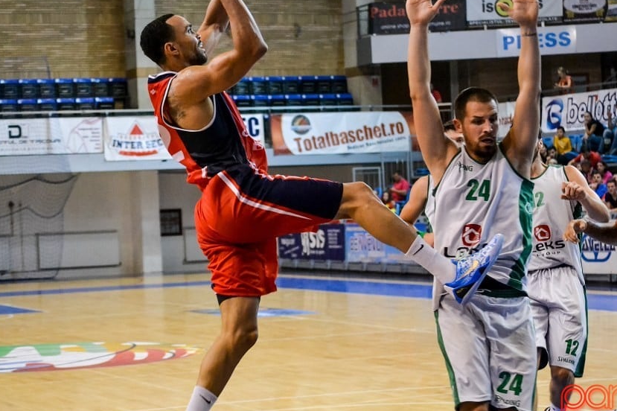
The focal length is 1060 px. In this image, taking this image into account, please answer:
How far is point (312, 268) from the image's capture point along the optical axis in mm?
26096

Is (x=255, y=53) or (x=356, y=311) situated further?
(x=356, y=311)

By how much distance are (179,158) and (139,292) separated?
54.8ft

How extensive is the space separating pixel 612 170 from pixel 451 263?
16696mm

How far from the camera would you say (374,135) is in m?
28.1

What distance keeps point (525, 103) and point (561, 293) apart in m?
1.95

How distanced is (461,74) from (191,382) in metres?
22.3

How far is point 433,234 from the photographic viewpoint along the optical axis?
5349mm

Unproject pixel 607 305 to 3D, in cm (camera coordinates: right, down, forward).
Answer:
(426, 143, 1501)

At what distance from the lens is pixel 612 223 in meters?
5.88

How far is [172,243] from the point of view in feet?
99.2

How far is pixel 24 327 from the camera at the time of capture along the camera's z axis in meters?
15.5

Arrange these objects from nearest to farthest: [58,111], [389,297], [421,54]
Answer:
[421,54]
[389,297]
[58,111]

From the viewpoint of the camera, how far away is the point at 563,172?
261 inches

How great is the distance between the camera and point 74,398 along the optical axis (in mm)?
9200

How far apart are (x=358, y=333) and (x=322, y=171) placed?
17389 millimetres

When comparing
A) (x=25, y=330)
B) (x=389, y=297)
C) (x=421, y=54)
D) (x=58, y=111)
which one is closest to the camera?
(x=421, y=54)

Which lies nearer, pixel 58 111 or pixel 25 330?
pixel 25 330

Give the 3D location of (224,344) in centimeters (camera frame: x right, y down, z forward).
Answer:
(-44, 72, 550)

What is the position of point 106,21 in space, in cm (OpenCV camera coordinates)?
(-562, -513, 2957)

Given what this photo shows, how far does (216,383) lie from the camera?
5517 millimetres

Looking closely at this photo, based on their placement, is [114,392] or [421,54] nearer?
[421,54]

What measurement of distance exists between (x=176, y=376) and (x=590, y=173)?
1162 cm
